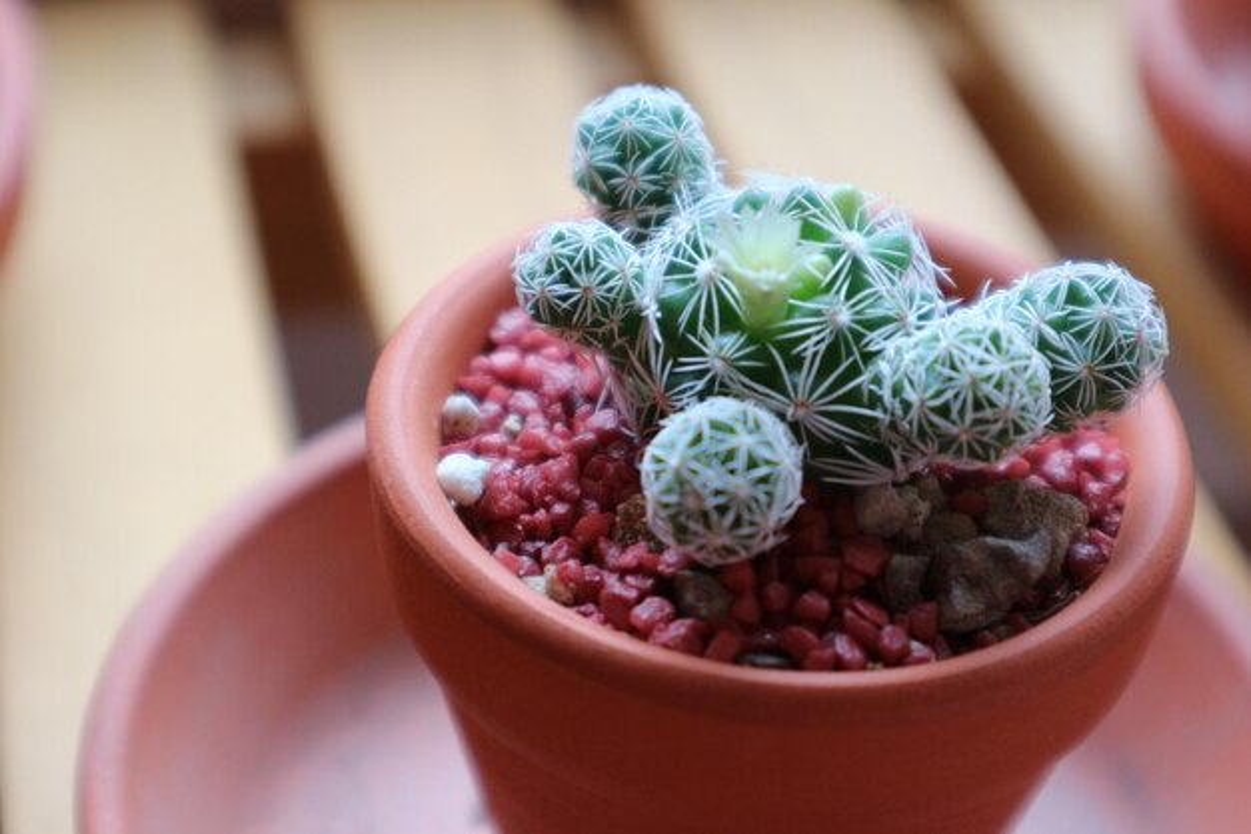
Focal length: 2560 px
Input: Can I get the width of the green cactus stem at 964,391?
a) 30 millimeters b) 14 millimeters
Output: b
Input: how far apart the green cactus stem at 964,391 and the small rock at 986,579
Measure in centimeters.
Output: 2.1 centimeters
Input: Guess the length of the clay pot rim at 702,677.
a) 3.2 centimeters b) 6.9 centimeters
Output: b
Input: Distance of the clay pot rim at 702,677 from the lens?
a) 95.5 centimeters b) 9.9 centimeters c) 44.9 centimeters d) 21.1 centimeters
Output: d
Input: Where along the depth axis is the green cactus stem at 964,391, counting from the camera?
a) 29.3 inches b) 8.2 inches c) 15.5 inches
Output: b
